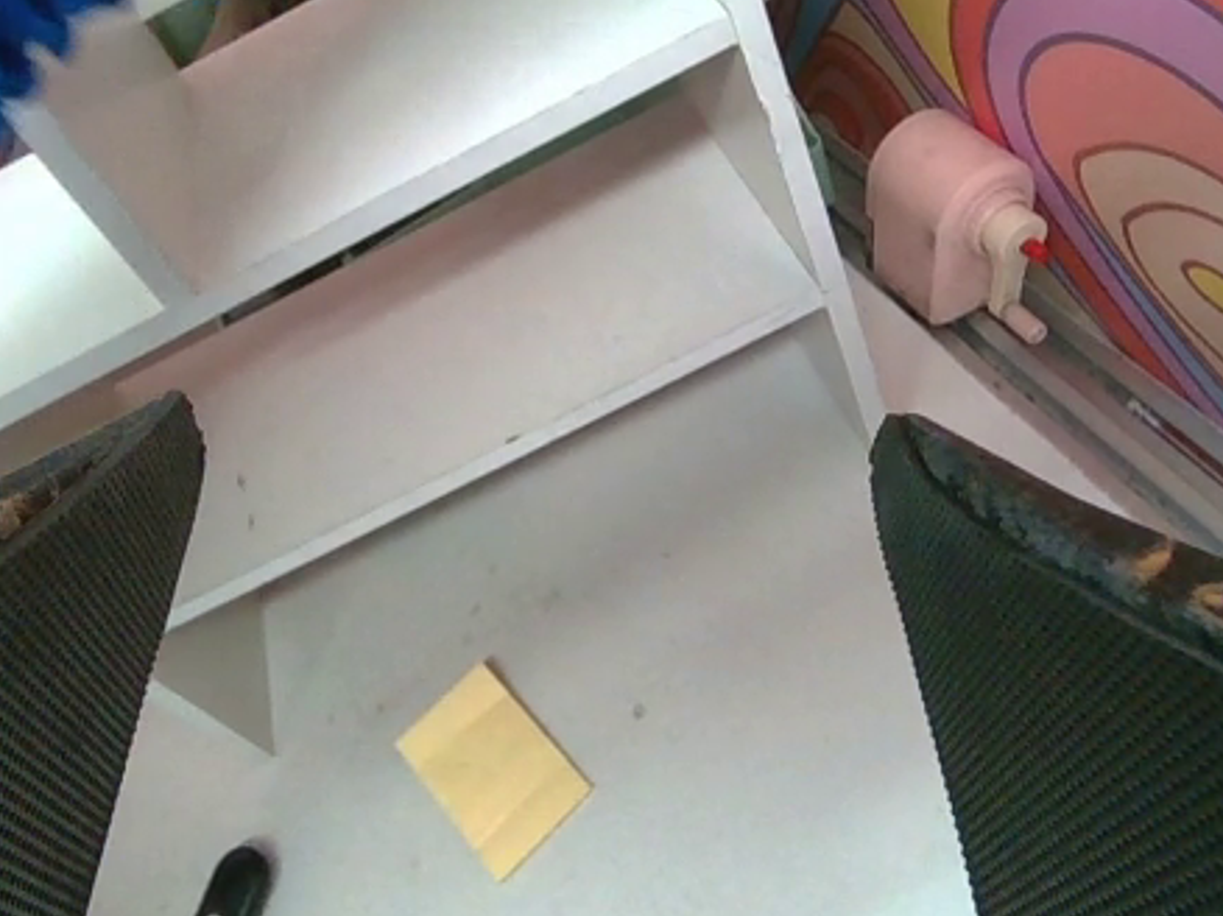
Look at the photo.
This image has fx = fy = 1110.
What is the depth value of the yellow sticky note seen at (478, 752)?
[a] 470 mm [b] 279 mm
a
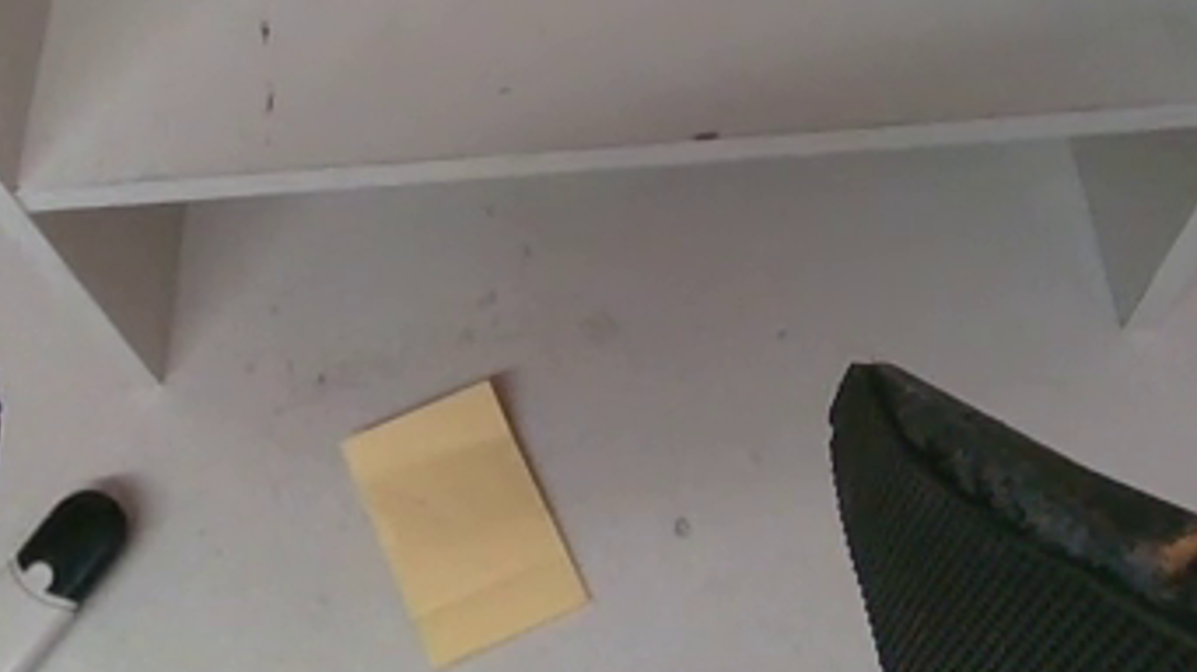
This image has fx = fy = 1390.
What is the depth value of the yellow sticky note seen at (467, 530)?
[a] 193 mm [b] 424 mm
b
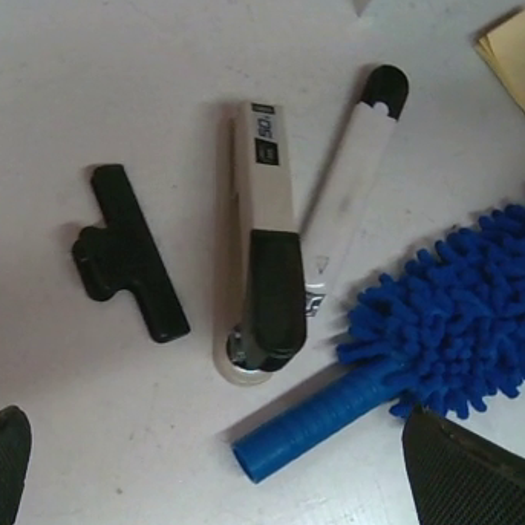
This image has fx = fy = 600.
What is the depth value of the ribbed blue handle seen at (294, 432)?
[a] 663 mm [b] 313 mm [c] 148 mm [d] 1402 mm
b
